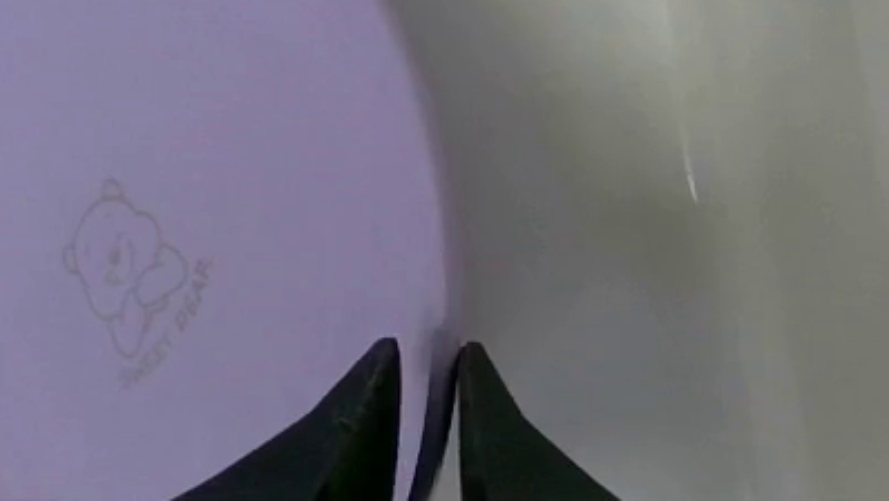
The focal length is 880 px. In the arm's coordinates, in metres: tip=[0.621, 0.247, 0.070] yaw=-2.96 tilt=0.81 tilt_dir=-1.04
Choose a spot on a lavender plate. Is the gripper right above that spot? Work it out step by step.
Lavender plate: at (117, 197)
Spot straight below the gripper: (462, 338)
Gap right in the picture: about -0.087 m
Gap up in the picture: about 0.023 m
Picture right, in the arm's axes = (cos(yaw), sin(yaw)) = (cos(-2.96), sin(-2.96)) = (-0.984, -0.181)
Picture up, in the arm's axes = (-sin(yaw), cos(yaw)) = (0.181, -0.984)
Move = gap right * picture right + gap up * picture up = -0.087 * (-0.984, -0.181) + 0.023 * (0.181, -0.984) = (0.090, -0.007) m
Target = tip + move = (0.621, 0.247) + (0.090, -0.007) = (0.711, 0.240) m
Length of the move = sqrt(0.090^2 + (-0.007)^2) = 0.090 m
Lined up (within 0.02 m)? 0.090 >= 0.02, so no
